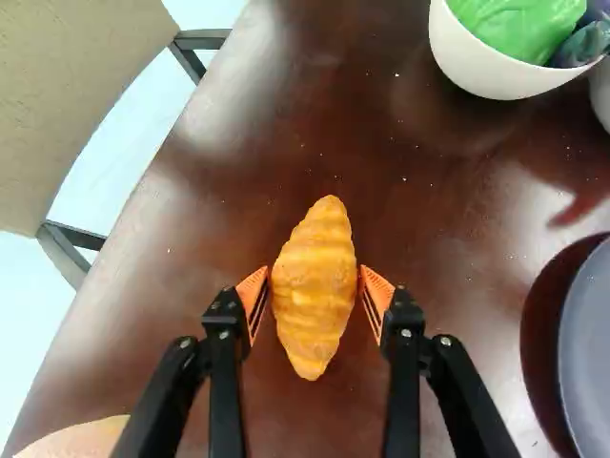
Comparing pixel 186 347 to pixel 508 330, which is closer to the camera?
pixel 186 347

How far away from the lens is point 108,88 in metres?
0.426

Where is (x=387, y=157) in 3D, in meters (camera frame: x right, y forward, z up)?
(0.073, 0.226, 0.081)

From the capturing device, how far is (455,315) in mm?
195

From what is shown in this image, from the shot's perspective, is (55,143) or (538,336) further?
(55,143)

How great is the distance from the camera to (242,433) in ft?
0.265

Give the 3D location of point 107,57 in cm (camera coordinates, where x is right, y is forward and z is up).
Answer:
(-37.7, 39.7, 33.0)

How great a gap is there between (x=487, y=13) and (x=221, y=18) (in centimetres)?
156.1

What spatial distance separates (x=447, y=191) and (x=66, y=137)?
62.5cm

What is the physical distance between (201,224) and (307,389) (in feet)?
0.565

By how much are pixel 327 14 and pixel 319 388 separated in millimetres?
398

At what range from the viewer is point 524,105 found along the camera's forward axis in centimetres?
23.9

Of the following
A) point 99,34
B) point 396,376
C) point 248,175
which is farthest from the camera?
point 99,34

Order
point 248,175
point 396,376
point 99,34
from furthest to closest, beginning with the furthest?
point 99,34 → point 248,175 → point 396,376

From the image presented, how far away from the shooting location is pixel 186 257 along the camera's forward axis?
0.208 metres

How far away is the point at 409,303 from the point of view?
0.126 meters

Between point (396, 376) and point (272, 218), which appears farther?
point (272, 218)

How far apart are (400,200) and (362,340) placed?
13.2 cm

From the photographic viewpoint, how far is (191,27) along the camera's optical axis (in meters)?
1.176

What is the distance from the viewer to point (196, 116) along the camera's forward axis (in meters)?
0.238

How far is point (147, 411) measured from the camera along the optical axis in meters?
0.087

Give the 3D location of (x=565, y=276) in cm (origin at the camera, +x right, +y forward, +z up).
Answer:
(22.9, 20.0, -3.4)

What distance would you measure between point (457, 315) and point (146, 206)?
302mm
